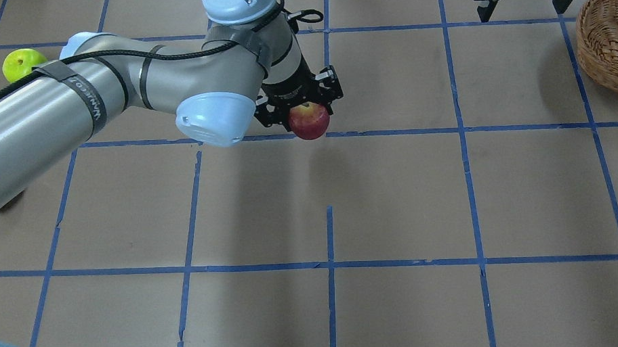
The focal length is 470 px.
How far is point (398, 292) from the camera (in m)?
0.765
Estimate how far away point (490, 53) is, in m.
0.940
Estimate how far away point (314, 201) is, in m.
0.832
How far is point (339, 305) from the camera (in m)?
0.758
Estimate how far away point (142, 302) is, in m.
0.774
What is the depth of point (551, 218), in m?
0.799
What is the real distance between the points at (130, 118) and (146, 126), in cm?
3.8
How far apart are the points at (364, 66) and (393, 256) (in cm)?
37.5
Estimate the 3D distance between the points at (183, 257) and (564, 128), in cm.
71.4
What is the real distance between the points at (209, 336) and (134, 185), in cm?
30.4
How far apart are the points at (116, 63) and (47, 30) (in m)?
0.674
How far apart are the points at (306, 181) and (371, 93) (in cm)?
21.6
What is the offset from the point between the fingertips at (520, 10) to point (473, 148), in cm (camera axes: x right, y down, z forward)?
4.3, 16.7, 29.8
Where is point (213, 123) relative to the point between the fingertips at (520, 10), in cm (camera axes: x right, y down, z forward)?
-34.6, 13.7, -7.4
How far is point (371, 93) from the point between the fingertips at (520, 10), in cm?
38.3
